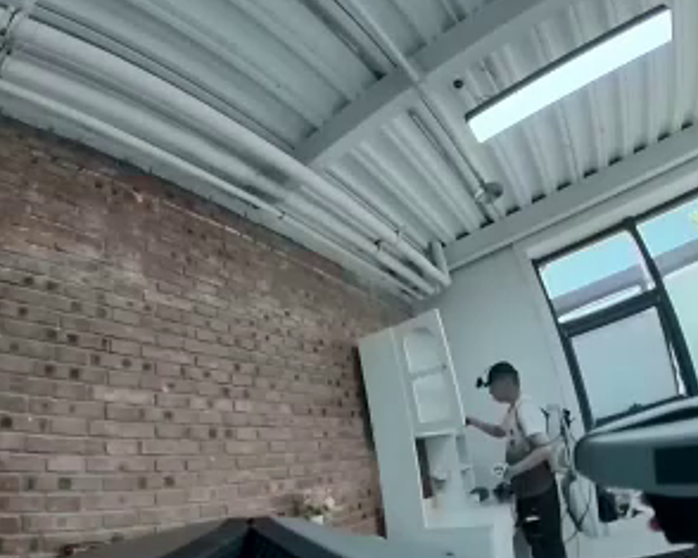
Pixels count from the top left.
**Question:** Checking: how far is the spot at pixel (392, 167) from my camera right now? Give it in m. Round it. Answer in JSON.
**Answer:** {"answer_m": 2.5}

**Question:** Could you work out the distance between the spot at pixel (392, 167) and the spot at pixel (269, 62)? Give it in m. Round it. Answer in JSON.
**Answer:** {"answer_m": 1.1}

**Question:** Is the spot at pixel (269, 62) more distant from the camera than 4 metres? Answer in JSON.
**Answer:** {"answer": false}

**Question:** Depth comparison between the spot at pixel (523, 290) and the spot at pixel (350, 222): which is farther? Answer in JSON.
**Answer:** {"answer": "spot at pixel (523, 290)"}

